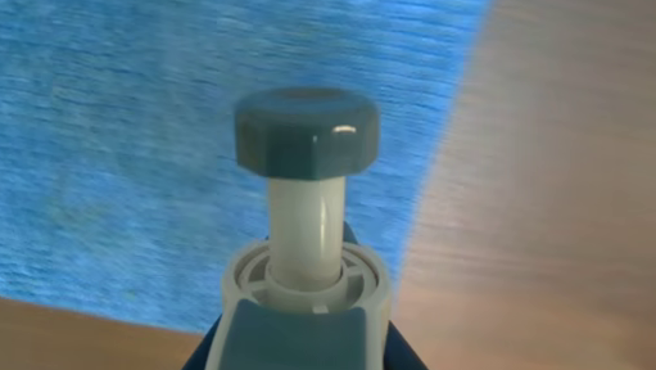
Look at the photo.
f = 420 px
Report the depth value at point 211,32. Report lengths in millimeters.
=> 234 millimeters
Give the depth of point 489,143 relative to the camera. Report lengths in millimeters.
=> 275 millimeters
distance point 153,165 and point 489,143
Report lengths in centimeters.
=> 21.5 centimeters
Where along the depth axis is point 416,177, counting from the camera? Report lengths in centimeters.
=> 27.7 centimeters
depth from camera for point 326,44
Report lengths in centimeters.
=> 24.3 centimeters
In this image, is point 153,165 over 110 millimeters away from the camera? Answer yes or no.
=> yes
